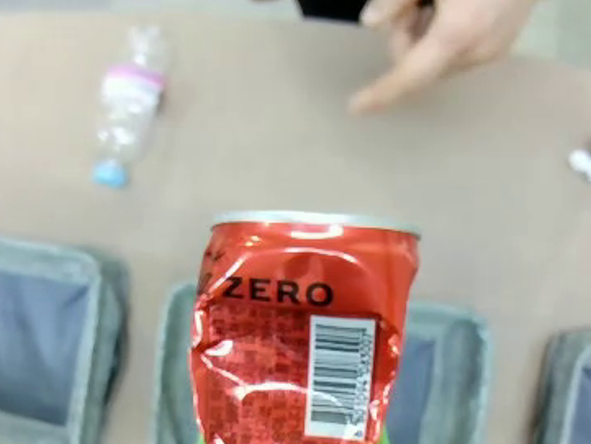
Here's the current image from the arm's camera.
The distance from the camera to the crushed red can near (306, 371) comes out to 11 cm.
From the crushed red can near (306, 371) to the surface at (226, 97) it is 53 cm.
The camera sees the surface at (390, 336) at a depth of 11 cm.
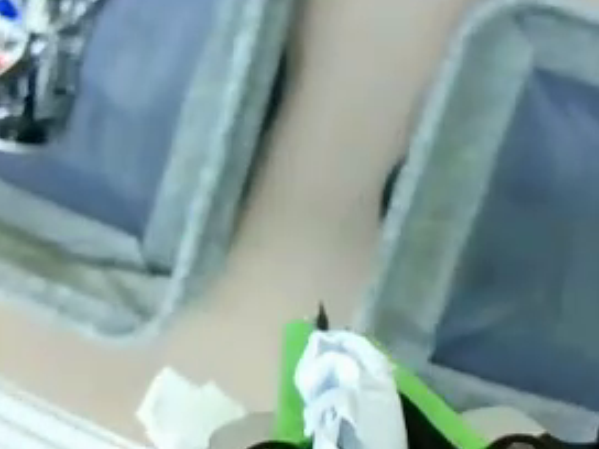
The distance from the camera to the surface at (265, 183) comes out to 41 cm.
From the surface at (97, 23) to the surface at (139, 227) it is 11 cm.
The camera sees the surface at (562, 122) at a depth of 37 cm.
